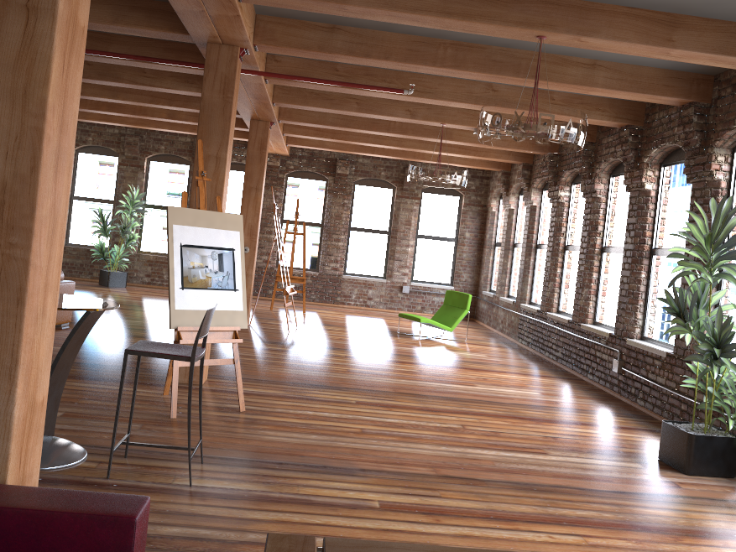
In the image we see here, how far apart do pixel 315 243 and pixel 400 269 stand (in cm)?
194

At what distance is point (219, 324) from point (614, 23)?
12.4ft

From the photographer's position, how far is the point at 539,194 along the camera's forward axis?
12734 millimetres

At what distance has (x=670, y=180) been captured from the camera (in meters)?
8.14

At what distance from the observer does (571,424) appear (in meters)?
6.82

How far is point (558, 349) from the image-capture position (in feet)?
35.1

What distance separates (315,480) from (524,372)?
561cm

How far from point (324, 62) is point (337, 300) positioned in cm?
846

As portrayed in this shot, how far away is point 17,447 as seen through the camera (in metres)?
2.41

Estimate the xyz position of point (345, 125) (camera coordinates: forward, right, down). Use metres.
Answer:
(11.10, -0.34, -2.27)

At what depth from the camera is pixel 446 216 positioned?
1634cm

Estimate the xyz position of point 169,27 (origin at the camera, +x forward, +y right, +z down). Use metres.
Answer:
(6.59, -1.78, -2.23)

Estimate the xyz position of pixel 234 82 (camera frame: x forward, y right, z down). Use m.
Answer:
(6.65, -1.20, -1.74)

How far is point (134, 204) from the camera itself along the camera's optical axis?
589 inches

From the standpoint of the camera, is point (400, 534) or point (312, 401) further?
point (312, 401)

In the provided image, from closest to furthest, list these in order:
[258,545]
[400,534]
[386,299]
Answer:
[258,545] < [400,534] < [386,299]

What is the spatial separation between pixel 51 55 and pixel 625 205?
322 inches

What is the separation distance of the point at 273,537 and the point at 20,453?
891 millimetres

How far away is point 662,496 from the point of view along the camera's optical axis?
4.94 metres

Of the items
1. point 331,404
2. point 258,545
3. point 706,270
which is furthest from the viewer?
point 331,404

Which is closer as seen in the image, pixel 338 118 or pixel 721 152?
pixel 721 152

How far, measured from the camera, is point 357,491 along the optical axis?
440cm

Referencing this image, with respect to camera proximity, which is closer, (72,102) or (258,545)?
(72,102)
